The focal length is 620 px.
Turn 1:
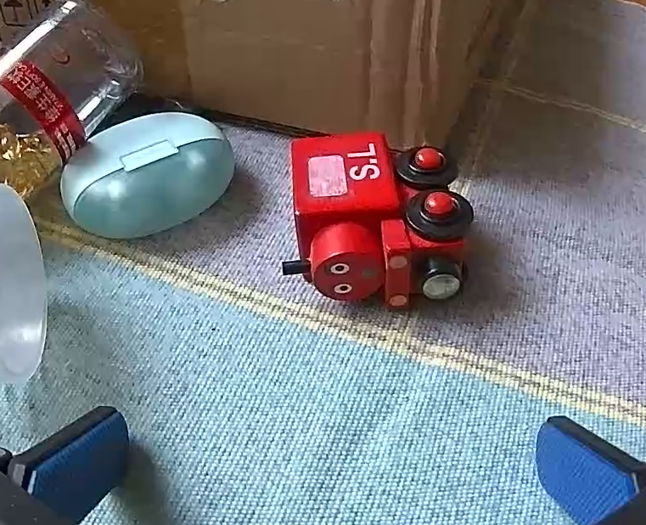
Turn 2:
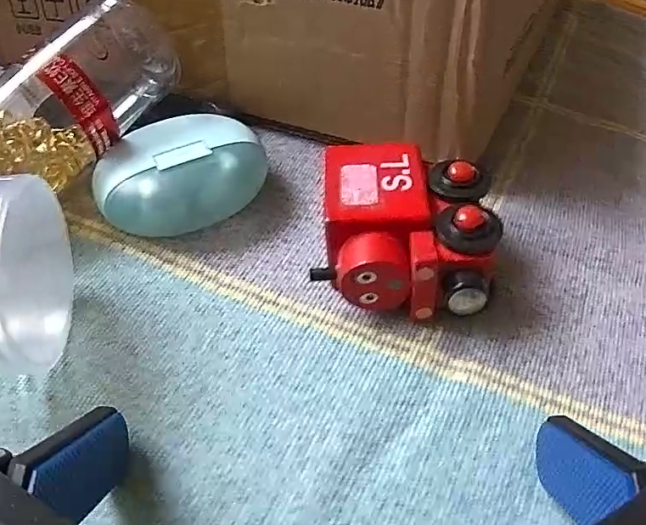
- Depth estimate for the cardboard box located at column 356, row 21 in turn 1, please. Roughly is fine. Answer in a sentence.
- The z-distance from the camera to the cardboard box located at column 356, row 21 in turn 1 is 19 centimetres.
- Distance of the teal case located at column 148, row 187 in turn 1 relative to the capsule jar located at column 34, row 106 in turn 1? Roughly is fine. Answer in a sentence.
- Going straight from the capsule jar located at column 34, row 106 in turn 1 to the teal case located at column 148, row 187 in turn 1 covers 5 centimetres.
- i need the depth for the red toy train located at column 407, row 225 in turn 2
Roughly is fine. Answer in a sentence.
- The camera is separated from the red toy train located at column 407, row 225 in turn 2 by 17 centimetres.
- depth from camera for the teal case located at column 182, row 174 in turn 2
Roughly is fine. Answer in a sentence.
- The teal case located at column 182, row 174 in turn 2 sits 19 centimetres from the camera.
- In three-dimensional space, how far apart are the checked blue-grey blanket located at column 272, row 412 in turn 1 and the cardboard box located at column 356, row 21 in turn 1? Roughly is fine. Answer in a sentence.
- From the checked blue-grey blanket located at column 272, row 412 in turn 1 to the cardboard box located at column 356, row 21 in turn 1 it is 12 centimetres.
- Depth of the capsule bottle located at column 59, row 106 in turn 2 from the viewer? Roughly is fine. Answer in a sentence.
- The distance between the camera and the capsule bottle located at column 59, row 106 in turn 2 comes out to 19 centimetres.
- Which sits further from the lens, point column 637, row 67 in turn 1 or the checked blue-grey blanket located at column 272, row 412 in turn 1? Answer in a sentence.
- Measured from the camera, the farther of the checked blue-grey blanket located at column 272, row 412 in turn 1 and point column 637, row 67 in turn 1 is point column 637, row 67 in turn 1.
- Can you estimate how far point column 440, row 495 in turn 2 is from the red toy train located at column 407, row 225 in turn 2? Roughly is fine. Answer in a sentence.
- The Euclidean distance from the red toy train located at column 407, row 225 in turn 2 to point column 440, row 495 in turn 2 measures 7 centimetres.
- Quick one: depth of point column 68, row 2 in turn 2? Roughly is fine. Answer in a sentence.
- Point column 68, row 2 in turn 2 appears at a camera distance of 24 centimetres.
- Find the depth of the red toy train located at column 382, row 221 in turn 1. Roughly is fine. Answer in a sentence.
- The red toy train located at column 382, row 221 in turn 1 has a depth from the camera of 17 centimetres.
